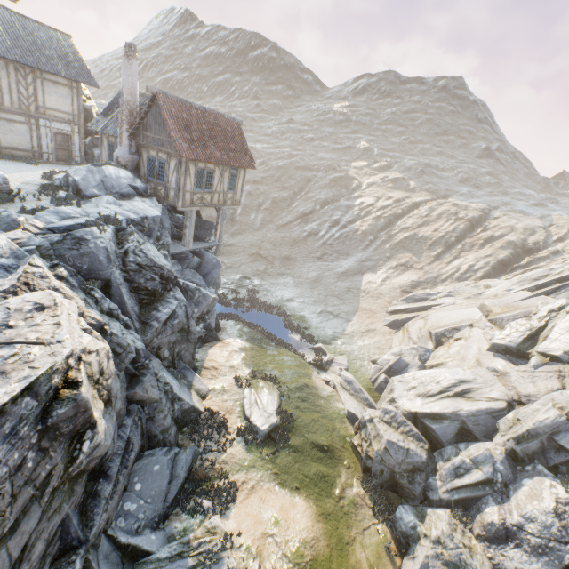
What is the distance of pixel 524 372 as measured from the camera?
1544cm

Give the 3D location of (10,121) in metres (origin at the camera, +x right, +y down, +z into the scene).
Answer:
(-17.93, -10.66, 18.59)

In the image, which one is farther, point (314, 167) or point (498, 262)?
point (314, 167)

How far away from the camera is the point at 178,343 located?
13.8 metres

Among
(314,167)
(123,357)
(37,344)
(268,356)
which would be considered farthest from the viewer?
(314,167)

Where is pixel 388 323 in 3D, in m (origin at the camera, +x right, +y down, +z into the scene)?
(10.22, 3.78, 27.83)

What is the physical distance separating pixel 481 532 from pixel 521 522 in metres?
1.46

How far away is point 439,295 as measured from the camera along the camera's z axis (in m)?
29.5

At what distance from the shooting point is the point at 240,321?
25.4 meters

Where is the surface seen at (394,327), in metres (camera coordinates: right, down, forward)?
(10.58, 4.15, 27.41)

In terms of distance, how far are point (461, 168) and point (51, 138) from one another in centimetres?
7628

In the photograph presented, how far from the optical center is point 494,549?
407 inches

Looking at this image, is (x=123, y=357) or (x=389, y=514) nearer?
(x=123, y=357)

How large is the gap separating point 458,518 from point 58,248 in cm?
1802

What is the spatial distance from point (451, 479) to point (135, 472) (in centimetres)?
1289

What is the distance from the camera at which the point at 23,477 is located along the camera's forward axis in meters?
4.39

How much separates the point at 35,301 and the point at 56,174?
15.4m

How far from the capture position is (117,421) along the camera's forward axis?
8250 millimetres

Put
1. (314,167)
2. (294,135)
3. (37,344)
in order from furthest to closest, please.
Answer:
1. (294,135)
2. (314,167)
3. (37,344)

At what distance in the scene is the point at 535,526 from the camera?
10.1 metres

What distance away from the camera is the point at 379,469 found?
13359 millimetres

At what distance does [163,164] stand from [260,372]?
563 inches

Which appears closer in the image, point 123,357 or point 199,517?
point 123,357
